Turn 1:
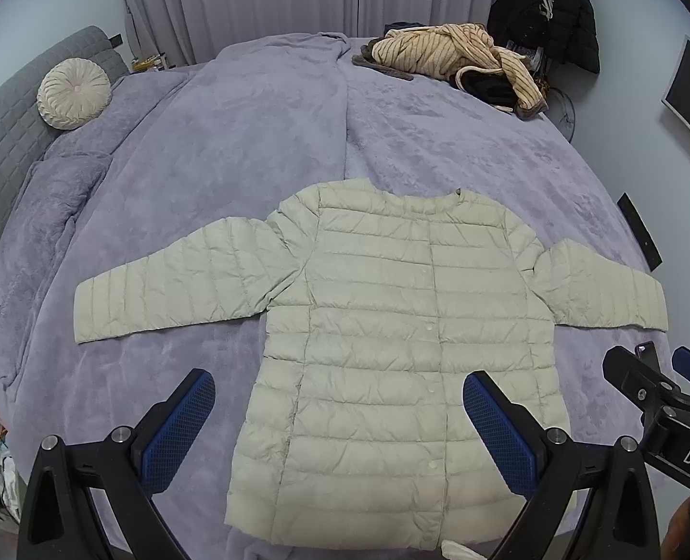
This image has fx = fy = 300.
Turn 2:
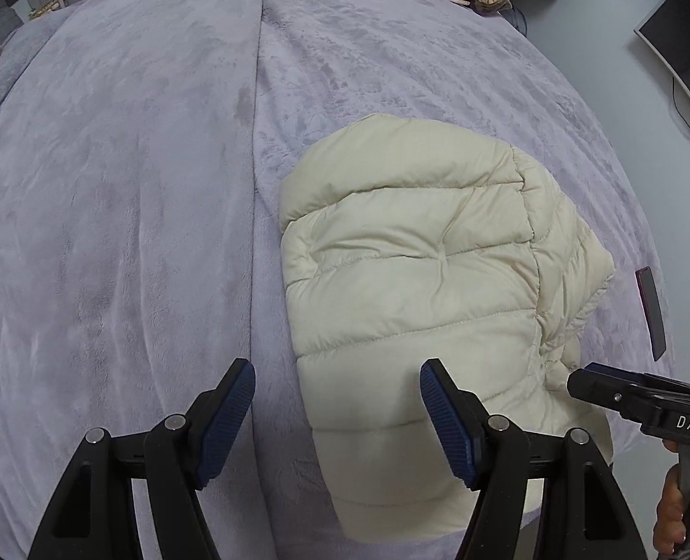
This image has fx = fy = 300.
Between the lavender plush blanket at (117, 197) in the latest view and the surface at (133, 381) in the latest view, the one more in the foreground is the surface at (133, 381) in the latest view.
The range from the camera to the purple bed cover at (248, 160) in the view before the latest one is 54 cm.
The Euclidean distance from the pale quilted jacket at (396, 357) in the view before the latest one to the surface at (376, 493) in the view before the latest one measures 16 cm.
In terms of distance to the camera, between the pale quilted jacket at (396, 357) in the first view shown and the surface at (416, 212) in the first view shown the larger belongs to the surface at (416, 212) in the first view shown.
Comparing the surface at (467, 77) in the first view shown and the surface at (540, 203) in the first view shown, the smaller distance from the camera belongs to the surface at (540, 203) in the first view shown.
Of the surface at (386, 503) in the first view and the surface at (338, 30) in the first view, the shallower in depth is the surface at (386, 503) in the first view.
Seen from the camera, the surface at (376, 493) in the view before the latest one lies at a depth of 25 cm.
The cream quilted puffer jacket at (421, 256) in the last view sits 15 cm from the camera.
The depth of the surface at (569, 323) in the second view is 17 cm.
